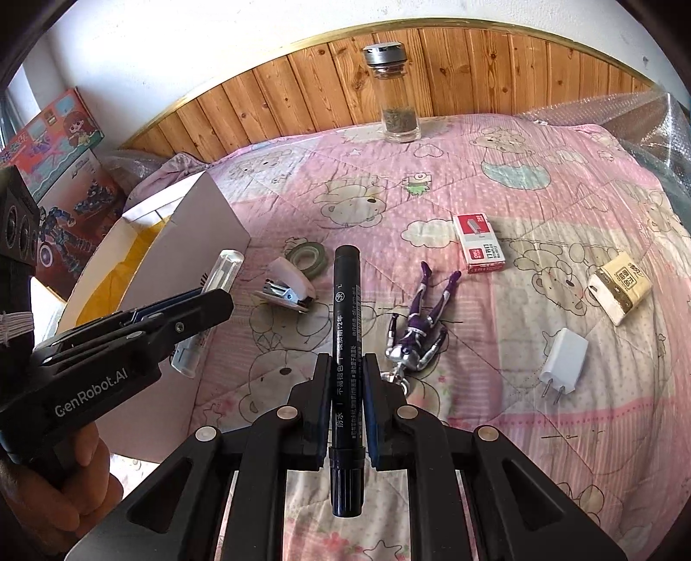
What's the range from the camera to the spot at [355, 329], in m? approximately 0.121 m
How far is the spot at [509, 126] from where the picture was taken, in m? approximately 0.370 m
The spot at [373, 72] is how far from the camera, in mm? approximately 320 mm
